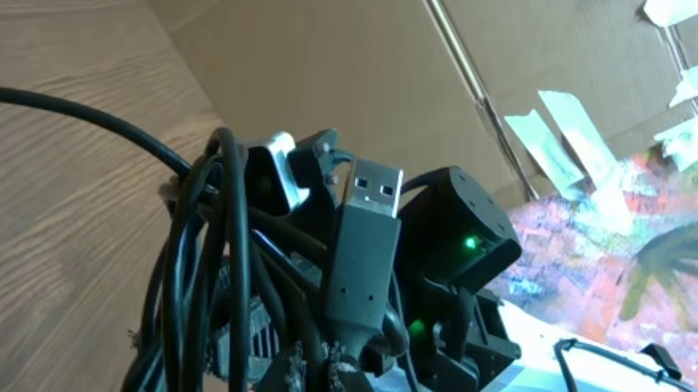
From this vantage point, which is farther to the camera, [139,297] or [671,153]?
[671,153]

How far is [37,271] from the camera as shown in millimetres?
448

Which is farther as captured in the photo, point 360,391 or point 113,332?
point 113,332

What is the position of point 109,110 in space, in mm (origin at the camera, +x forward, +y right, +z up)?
(650, -309, 110)

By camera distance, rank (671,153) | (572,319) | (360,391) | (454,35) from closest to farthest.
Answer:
(360,391) < (454,35) < (671,153) < (572,319)

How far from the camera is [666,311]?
1.069m

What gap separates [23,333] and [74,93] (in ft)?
1.018

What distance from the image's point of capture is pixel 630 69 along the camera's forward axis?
0.884 m

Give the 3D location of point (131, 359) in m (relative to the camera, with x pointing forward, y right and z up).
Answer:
(0.504, -0.217, -0.163)

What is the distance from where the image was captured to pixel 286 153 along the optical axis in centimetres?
27.1

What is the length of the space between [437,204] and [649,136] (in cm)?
78.1

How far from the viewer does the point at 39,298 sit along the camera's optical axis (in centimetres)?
43.8

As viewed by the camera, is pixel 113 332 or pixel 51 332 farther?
pixel 113 332

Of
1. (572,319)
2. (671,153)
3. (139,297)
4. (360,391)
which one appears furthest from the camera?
(572,319)

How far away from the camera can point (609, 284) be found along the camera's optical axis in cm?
105.5

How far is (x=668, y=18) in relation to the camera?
2.786 ft

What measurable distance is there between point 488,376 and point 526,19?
682 mm

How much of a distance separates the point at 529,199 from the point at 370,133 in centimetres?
32.4

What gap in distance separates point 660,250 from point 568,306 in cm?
20.3

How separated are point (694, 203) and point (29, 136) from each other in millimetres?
1066

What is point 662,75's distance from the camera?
0.885m

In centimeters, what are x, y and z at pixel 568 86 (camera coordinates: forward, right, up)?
(90.0, 37.3, 18.7)

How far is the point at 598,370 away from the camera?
41.0cm
